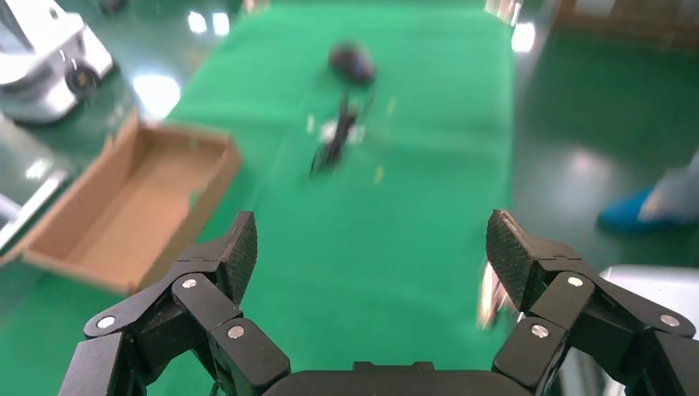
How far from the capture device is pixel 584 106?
1.64 m

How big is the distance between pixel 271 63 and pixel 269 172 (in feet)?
0.89

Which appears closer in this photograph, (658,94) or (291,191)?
(291,191)

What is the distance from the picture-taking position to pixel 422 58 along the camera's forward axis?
652 millimetres

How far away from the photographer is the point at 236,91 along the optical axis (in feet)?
2.15

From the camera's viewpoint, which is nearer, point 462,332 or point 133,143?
point 462,332

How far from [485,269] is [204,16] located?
114.68 inches

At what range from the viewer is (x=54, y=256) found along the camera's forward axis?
48.0 cm

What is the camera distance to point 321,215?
0.49m

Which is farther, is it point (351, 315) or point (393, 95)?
point (393, 95)

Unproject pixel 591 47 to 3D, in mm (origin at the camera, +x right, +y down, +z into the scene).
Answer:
(1255, -806, 1848)

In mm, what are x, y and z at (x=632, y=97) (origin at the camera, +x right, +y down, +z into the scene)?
(1307, -484, 1644)

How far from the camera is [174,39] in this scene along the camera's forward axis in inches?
98.29

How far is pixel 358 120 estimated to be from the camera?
1.904ft

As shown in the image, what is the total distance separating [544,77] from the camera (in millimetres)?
1767

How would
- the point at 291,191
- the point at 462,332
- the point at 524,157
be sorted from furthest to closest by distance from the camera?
the point at 524,157 > the point at 291,191 > the point at 462,332

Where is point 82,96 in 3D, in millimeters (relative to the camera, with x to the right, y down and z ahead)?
(-1700, -673, 2251)

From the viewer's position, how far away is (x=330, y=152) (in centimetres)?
54.5

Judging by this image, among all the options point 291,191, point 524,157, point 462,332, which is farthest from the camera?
point 524,157

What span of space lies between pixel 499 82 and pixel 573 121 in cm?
125.9

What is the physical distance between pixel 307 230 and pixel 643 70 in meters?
2.06

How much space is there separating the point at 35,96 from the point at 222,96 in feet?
7.08

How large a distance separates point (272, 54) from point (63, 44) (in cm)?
216.6
